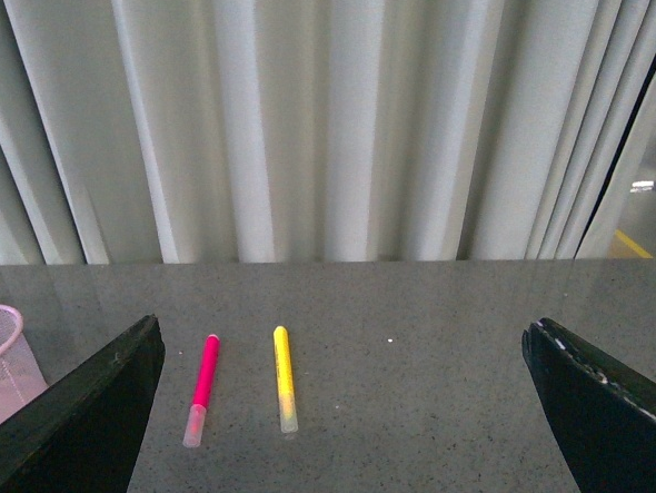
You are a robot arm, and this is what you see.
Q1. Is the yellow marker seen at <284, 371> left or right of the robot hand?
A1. left

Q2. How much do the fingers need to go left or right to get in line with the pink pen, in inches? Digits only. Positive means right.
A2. -4.1

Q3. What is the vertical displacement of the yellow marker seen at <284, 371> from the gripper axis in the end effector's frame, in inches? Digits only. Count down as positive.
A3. +11.3

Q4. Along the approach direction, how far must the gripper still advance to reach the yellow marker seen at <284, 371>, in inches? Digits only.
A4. 9.8

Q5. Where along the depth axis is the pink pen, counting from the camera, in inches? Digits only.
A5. 16.8

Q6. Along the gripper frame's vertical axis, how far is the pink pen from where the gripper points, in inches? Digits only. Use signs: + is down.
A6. +11.3

